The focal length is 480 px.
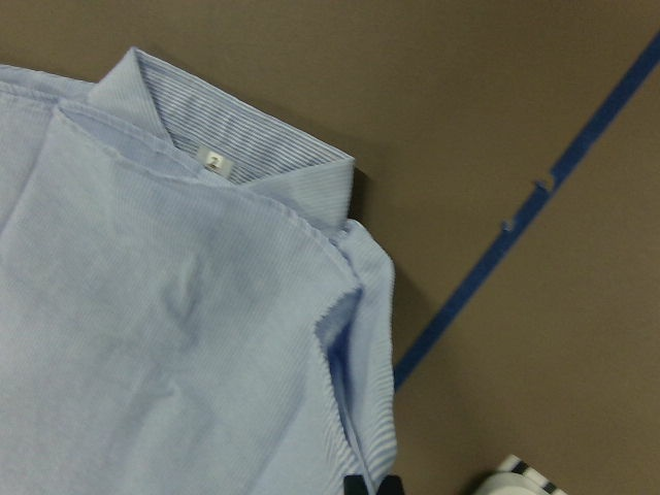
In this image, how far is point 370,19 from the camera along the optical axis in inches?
11.07

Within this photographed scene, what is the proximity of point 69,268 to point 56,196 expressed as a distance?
5.0cm

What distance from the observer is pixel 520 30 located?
26.5 cm

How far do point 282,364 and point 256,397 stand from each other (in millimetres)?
29

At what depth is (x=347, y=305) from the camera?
24.5cm

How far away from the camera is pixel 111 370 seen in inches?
12.58

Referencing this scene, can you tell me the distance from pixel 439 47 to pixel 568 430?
0.769ft

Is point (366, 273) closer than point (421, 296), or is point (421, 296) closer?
point (366, 273)

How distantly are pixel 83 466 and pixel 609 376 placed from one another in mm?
343

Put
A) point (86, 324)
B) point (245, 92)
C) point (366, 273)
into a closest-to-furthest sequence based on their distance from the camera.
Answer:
point (366, 273)
point (245, 92)
point (86, 324)

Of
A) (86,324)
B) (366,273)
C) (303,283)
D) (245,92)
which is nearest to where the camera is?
(366,273)

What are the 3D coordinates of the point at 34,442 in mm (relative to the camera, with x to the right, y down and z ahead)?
(-209, 139, 335)

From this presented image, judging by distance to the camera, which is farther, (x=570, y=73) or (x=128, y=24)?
(x=128, y=24)

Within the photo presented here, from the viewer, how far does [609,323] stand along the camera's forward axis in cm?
26.8

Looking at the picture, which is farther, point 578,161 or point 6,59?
point 6,59

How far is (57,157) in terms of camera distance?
31.8 centimetres

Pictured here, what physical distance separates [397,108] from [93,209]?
207 mm

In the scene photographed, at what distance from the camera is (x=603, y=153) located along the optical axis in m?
0.26

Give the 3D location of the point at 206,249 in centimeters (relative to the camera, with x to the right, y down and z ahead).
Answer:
(-7.8, 0.2, 30.0)

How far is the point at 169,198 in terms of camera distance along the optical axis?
300 mm

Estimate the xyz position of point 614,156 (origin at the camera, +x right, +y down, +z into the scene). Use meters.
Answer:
(0.155, -0.049, 0.261)

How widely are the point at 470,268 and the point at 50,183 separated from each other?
28.1cm

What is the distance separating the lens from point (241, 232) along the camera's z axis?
11.52 inches
